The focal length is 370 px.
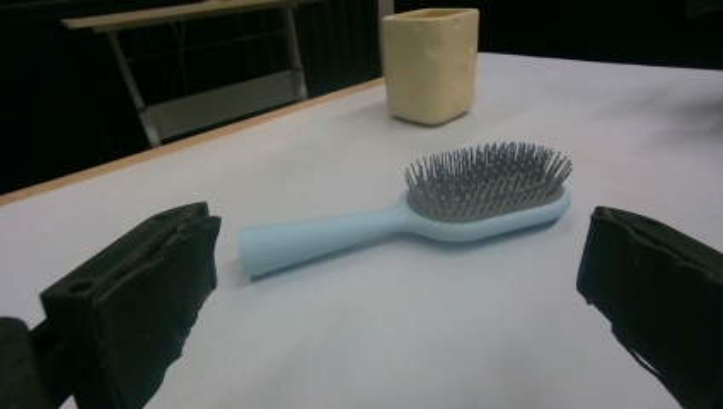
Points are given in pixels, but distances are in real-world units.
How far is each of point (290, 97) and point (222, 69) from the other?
36.9 cm

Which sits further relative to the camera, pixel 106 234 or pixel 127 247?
pixel 106 234

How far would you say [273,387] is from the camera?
0.17 m

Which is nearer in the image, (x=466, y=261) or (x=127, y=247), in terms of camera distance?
(x=127, y=247)

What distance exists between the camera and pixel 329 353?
18.1 cm

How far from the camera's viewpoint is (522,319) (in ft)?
0.61

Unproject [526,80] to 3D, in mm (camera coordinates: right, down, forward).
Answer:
(242, -182, 541)

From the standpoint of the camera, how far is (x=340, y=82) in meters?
2.59

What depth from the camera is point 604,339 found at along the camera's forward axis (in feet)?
0.57

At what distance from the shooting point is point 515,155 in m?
0.26

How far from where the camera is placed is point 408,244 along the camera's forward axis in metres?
0.25

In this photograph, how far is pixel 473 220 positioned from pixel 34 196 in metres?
0.42

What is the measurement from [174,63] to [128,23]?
25.95 inches

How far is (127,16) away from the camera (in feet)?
3.30

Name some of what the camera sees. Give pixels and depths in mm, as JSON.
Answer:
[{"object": "cream square cup", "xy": [430, 65], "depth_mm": 376}, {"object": "light blue hairbrush", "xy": [442, 200], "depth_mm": 236}]

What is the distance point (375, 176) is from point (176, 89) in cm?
168.6

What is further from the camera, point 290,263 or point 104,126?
point 104,126

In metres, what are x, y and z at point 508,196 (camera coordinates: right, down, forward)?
(0.093, -0.005, 0.234)
